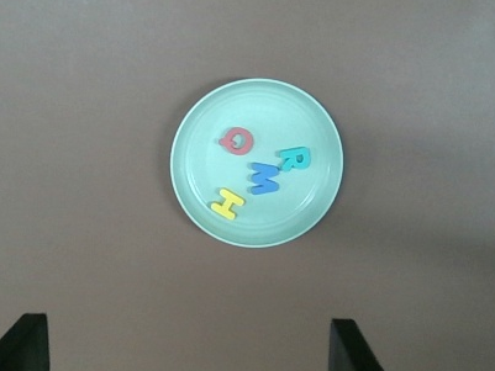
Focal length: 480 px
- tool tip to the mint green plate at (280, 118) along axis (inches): 16.1
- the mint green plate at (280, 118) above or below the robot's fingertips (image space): above
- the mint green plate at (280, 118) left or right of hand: right
